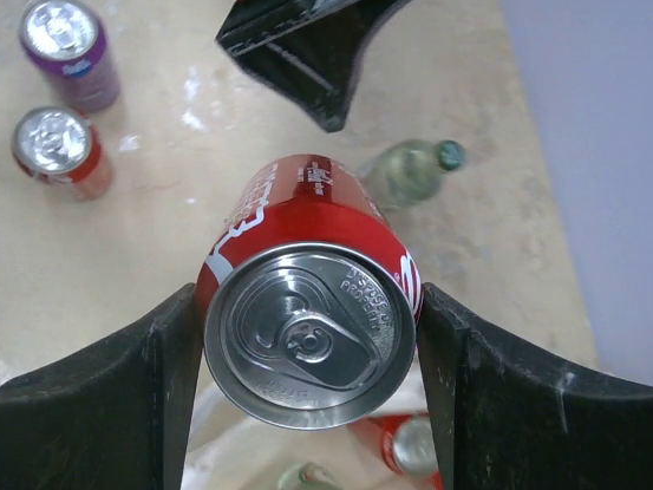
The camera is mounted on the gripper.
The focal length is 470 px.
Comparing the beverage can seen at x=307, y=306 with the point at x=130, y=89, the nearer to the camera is the beverage can seen at x=307, y=306.
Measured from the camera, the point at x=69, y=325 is 44 cm away.
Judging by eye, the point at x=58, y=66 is 36 cm from the camera.
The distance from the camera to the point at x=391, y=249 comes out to 12 cm.
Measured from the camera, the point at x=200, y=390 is 48 cm away.
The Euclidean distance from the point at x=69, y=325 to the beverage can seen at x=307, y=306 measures 41 cm.
